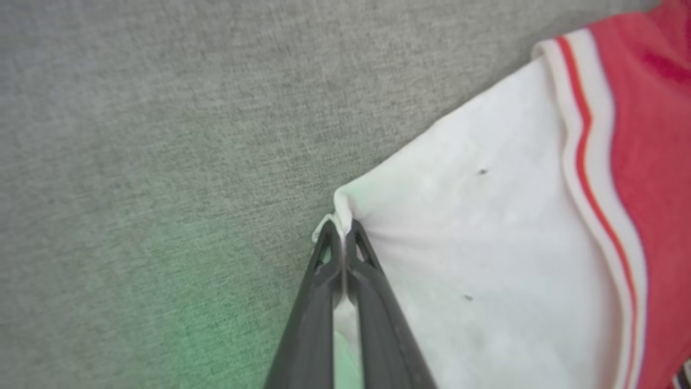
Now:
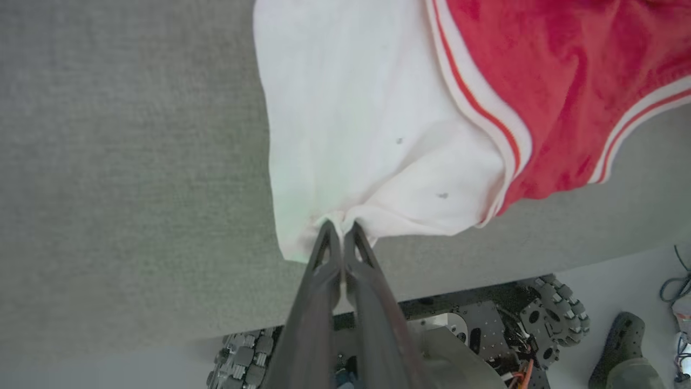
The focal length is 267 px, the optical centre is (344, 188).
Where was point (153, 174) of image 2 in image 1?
out of view
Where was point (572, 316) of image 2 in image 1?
out of view
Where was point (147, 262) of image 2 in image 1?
out of view
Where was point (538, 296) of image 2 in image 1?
out of view
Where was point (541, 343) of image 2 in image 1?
out of view
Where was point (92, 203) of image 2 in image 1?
out of view
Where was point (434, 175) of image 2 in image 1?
out of view
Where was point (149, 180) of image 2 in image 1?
out of view
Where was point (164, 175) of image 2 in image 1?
out of view
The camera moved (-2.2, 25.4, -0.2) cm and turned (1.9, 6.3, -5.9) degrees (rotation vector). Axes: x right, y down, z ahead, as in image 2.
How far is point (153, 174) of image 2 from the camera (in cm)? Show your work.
In image 1: out of view, so can't triangulate
Depth by eye ≈ 11.3 cm
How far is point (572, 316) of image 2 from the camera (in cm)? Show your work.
In image 1: out of view, so can't triangulate
Depth by eye ≈ 44.4 cm
